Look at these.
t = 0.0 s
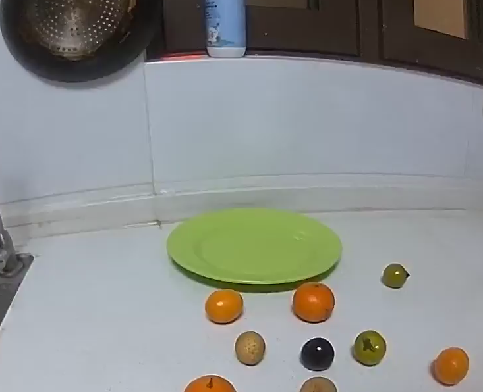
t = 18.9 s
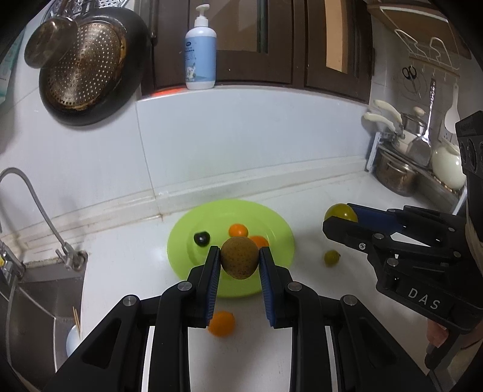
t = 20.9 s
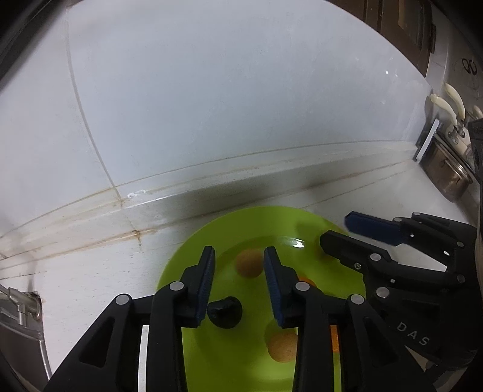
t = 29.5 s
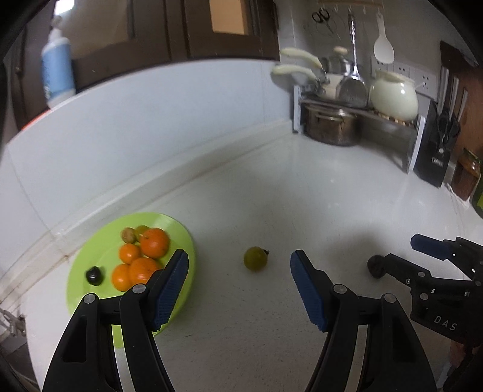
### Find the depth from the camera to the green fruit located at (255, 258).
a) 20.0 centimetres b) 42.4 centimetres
a

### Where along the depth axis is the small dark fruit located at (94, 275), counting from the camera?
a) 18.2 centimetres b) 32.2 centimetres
a

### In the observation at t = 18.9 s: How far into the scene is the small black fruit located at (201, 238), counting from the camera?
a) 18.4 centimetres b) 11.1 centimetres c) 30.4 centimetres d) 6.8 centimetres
c

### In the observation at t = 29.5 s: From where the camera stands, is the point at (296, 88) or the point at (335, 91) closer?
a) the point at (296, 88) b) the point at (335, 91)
b

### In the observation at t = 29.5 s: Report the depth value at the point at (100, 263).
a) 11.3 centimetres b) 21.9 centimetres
b

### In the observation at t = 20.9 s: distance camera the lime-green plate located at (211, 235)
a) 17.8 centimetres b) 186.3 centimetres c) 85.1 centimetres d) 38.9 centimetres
a

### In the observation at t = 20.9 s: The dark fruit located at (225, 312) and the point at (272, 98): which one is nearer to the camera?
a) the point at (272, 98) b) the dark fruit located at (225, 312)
b

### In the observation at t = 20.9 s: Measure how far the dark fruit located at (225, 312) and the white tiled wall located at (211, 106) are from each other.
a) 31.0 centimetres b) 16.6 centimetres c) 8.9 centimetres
b

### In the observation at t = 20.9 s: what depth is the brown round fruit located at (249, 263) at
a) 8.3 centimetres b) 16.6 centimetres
b

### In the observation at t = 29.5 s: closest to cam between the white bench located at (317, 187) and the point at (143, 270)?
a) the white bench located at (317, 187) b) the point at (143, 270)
b

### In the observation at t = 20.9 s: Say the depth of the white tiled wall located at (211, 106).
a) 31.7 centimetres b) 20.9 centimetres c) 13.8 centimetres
c

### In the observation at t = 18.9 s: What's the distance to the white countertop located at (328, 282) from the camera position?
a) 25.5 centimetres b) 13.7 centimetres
a

